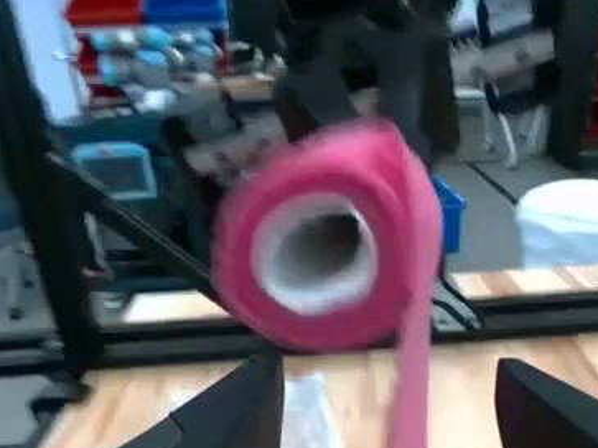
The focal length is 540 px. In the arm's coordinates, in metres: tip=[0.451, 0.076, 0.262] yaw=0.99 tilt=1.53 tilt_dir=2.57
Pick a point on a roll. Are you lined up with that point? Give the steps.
Roll: pixel (328, 223)
Where the gripper would land if lowered vertically: (395, 375)
Offset right in the picture ≈ -0.011 m
Offset up in the picture ≈ 0.004 m
Picture right, in the arm's axes = (cos(yaw), sin(yaw)) = (cos(0.99), sin(0.99)) = (0.549, 0.836)
Picture up, in the arm's axes = (-sin(yaw), cos(yaw)) = (-0.836, 0.549)
Move = offset right · picture right + offset up · picture up = -0.011 · (0.549, 0.836) + 0.004 · (-0.836, 0.549) = (-0.009, -0.007) m
New position = tip + move = (0.451, 0.076) + (-0.009, -0.007) = (0.442, 0.069) m
Length of the move = √((-0.009)² + (-0.007)²) = 0.011 m
Lined up (within 0.02 m)? 0.011 < 0.02, so yes
